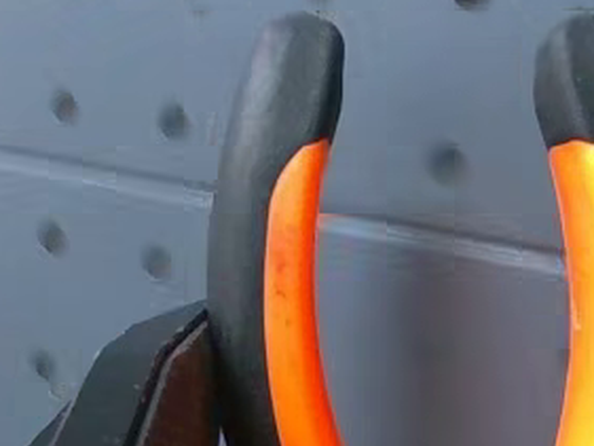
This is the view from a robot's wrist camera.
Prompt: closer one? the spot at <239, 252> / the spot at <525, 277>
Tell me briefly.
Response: The spot at <239, 252> sits closer.

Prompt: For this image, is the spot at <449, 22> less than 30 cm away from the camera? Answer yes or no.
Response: Yes

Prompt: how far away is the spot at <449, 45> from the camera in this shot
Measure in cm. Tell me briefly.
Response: 11.8 cm or so.

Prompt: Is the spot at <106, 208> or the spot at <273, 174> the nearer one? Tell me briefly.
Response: The spot at <273, 174> is nearer.

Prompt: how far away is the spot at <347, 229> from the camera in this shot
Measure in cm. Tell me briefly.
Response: The spot at <347, 229> sits about 12.8 cm away.

